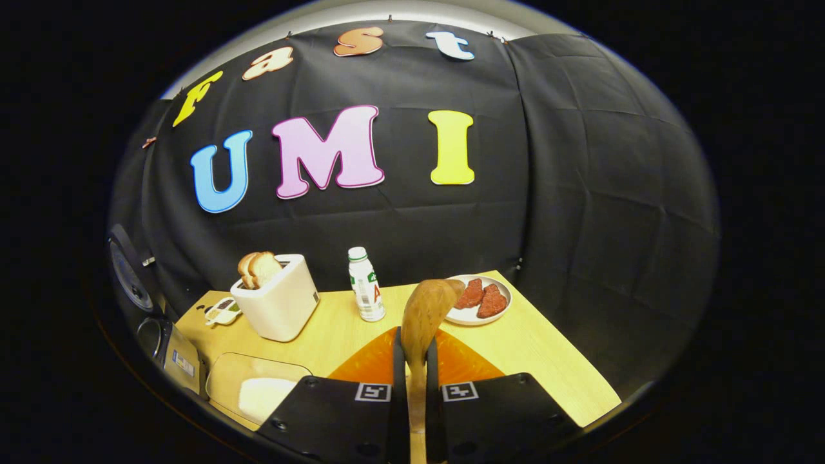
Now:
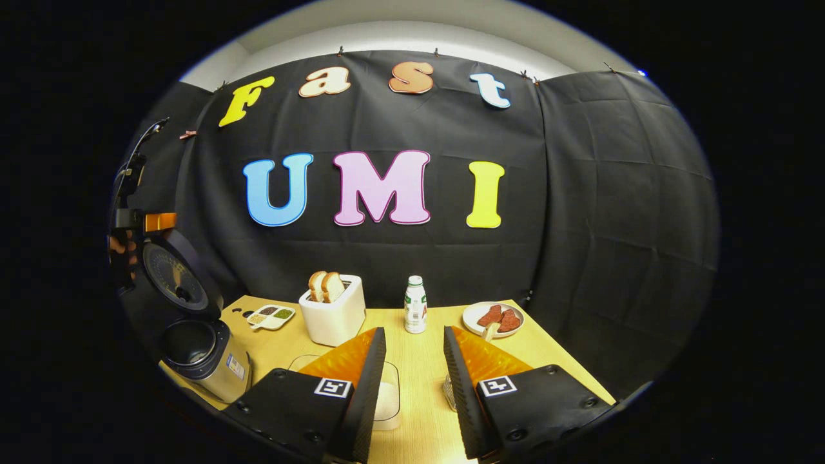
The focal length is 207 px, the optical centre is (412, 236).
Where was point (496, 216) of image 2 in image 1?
[468, 170]
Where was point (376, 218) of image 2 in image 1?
[322, 184]
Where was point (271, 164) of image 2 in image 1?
[213, 149]
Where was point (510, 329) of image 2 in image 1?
[493, 312]
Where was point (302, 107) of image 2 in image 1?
[244, 90]
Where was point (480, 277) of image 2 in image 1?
[456, 245]
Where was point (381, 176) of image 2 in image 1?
[323, 138]
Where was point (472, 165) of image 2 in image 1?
[431, 114]
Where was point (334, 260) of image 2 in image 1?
[283, 239]
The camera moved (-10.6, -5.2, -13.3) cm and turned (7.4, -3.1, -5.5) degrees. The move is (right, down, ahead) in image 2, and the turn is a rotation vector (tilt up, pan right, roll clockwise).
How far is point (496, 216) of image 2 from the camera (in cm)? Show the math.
In image 1: (468, 170)
Lens distortion: too large to triangulate
Depth by eye ≈ 82.7 cm
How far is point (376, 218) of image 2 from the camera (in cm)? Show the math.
In image 1: (322, 184)
Lens distortion: too large to triangulate
Depth by eye ≈ 76.5 cm
